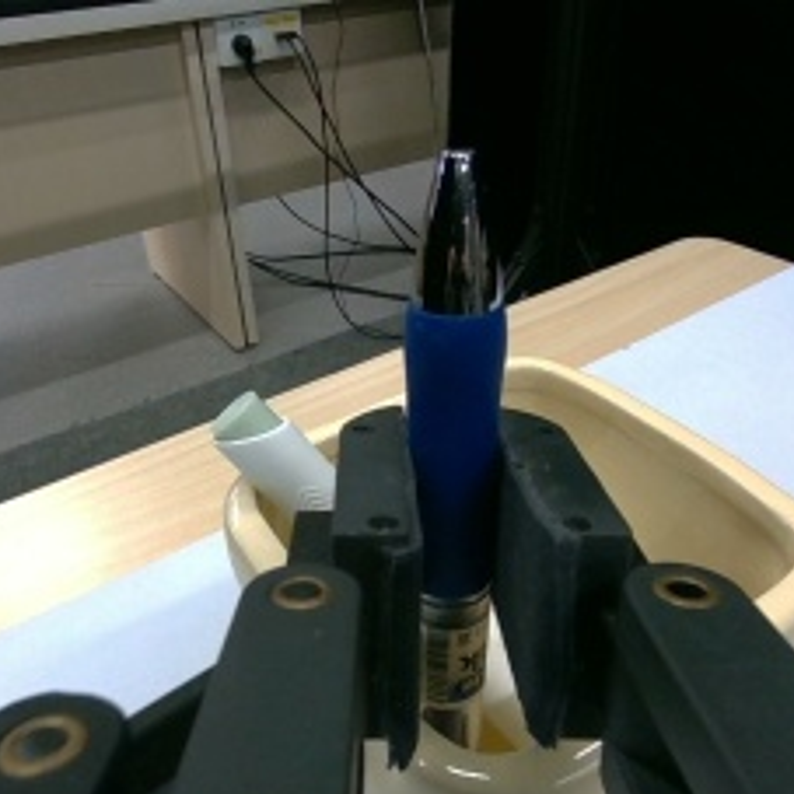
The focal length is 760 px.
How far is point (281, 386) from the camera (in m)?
1.669
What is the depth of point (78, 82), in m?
1.313
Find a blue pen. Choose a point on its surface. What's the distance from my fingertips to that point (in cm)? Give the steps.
Where the fingertips would meet: at (447, 470), depth ≈ 11.4 cm
Blue pen: at (452, 316), depth ≈ 8.8 cm
Ahead = object depth - fingertip depth = 8.8 - 11.4 = -2.6 cm
Right of the fingertips ≈ -0.1 cm
Down from the fingertips ≈ -2.0 cm
Straight-line distance = √(ahead² + right² + down²) = √((-2.6)² + (-0.1)² + (-2.0)²) = 3.3 cm
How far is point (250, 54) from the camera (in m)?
1.418
